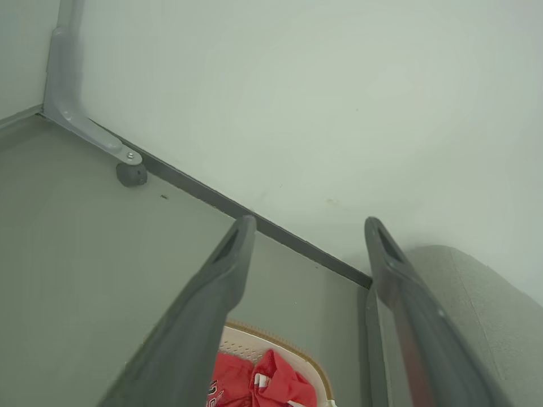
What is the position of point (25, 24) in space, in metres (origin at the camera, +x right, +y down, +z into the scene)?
(-0.389, -0.284, 0.460)

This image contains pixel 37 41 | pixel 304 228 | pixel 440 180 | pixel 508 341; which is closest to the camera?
pixel 508 341

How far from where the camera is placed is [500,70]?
43.9 cm

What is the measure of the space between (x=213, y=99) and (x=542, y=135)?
0.685 metres

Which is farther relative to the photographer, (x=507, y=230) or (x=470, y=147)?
(x=507, y=230)

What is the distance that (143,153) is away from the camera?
0.688 metres

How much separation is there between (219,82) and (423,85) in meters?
0.398

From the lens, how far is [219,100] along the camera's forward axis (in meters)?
0.584

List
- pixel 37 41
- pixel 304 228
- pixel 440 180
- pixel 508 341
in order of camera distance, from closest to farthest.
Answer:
pixel 508 341, pixel 37 41, pixel 440 180, pixel 304 228

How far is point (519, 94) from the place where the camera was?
1.479 ft

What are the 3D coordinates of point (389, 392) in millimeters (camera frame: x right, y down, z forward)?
(242, 391, 507)

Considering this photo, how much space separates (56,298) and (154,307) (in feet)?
0.481

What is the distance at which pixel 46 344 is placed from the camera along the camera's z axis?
410 millimetres

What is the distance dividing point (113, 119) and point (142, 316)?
0.437 m

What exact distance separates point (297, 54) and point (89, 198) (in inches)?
19.82

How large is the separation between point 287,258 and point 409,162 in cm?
41.2

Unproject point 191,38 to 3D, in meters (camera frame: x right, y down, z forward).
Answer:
(-0.144, -0.304, 0.525)

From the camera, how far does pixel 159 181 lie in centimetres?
71.9

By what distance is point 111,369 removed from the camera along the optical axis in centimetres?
42.6

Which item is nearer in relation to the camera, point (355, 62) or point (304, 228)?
point (355, 62)

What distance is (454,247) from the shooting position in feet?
2.254

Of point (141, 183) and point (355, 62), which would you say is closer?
point (355, 62)

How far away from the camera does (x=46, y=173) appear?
58.5 cm
